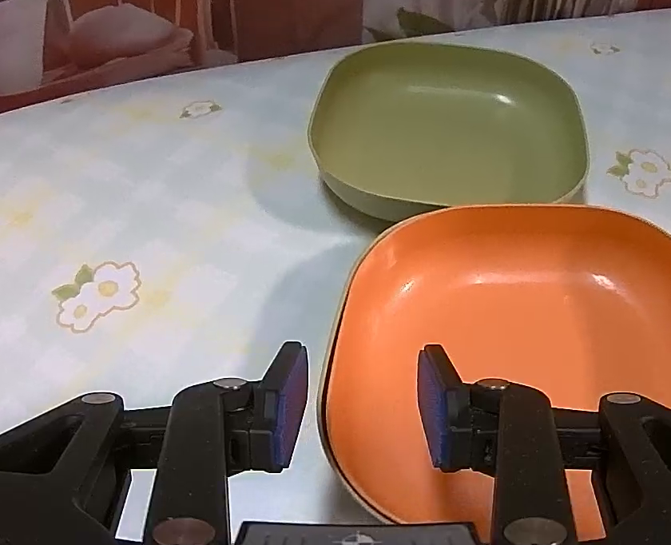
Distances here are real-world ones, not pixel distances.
distance between pixel <599, 98> and pixel <413, 539>	35.1 cm
distant one of pixel <526, 465>, pixel <283, 451>	Pixel <283, 451>
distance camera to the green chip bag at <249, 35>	Not found
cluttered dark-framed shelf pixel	Not in view
square orange plastic plate pixel	<523, 316>
